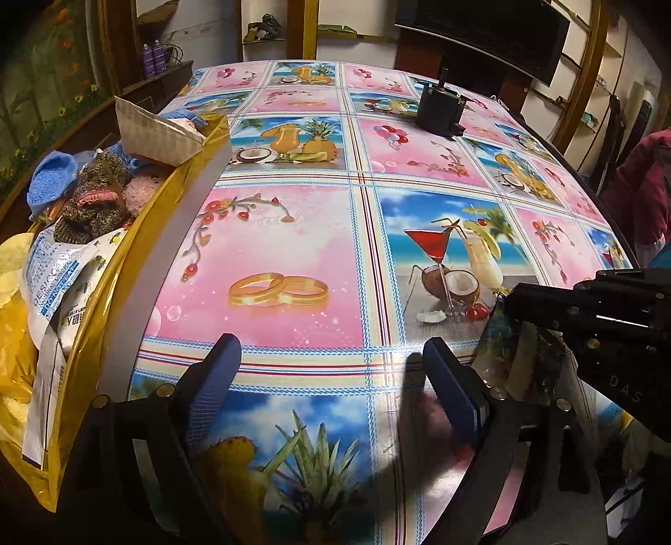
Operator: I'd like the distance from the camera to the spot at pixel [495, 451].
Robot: About 4.5 cm
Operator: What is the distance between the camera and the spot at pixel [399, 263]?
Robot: About 15.2 cm
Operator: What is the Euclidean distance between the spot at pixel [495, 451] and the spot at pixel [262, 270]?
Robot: About 13.7 cm
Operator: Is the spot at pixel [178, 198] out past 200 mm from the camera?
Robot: No
